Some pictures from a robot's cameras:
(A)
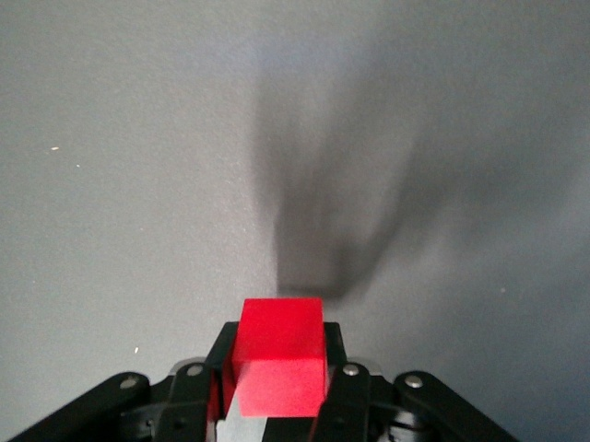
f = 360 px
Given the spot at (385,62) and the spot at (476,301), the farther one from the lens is the spot at (476,301).
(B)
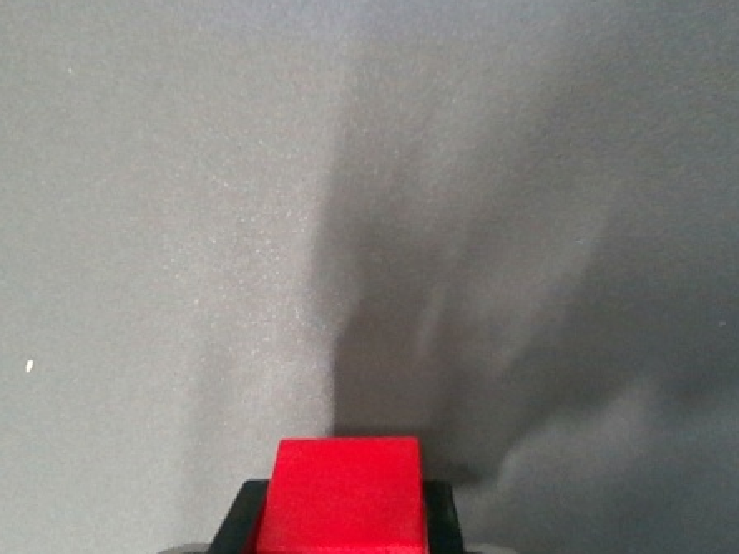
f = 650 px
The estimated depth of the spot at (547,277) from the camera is 15.3 centimetres.
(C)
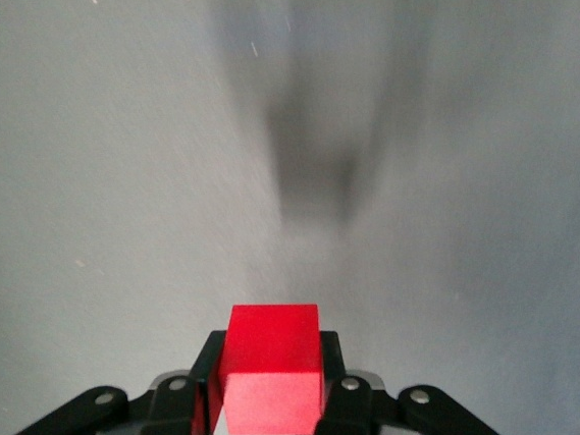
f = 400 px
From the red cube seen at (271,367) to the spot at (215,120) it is 11.0 centimetres.
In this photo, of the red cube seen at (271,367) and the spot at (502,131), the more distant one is the spot at (502,131).
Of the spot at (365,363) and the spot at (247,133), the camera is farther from the spot at (365,363).
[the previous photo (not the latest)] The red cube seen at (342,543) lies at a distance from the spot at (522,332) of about 6.6 centimetres.
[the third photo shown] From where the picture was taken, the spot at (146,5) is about 15.8 centimetres away.
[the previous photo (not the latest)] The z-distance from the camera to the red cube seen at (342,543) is 12.9 centimetres.
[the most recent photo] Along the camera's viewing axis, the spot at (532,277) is 21.7 centimetres out.
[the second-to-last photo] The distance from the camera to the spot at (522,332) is 15.9 centimetres.
